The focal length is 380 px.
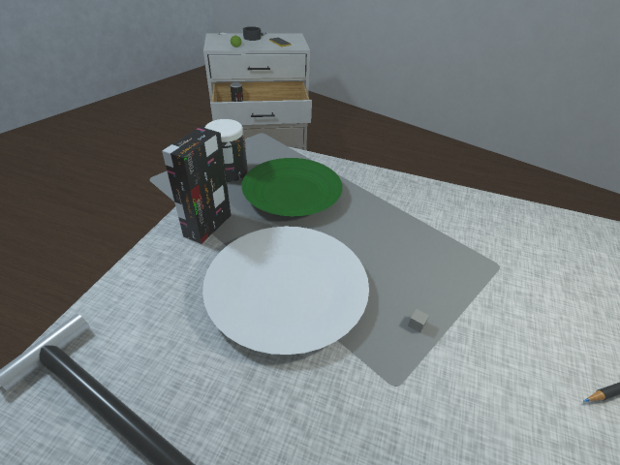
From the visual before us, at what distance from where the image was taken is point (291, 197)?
778mm

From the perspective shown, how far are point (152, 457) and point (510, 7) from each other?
2.872 metres

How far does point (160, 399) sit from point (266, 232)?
1.013 ft

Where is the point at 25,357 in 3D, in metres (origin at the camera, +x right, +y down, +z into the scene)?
(-0.352, 0.155, 0.476)

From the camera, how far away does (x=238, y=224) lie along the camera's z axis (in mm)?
716

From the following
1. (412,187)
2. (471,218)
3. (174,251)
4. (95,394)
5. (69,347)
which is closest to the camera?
(95,394)

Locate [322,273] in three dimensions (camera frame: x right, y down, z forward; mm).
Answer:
(20, 67, 628)

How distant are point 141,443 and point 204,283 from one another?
0.743 feet

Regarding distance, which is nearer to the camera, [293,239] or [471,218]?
[293,239]

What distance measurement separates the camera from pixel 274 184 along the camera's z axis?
2.653 ft

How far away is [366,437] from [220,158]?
0.463 m

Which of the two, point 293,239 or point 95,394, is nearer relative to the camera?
point 95,394

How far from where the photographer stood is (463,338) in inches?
21.73

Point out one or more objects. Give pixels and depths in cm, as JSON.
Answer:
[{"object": "box", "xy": [199, 183], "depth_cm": 60.9}, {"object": "cube", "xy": [418, 321], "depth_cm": 54.6}, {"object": "plate", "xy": [292, 187], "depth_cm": 80.3}]

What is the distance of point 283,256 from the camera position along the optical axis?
65.4 centimetres

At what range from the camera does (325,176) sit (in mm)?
818

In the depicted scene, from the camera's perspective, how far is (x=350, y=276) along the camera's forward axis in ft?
2.010

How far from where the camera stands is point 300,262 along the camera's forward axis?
25.40 inches
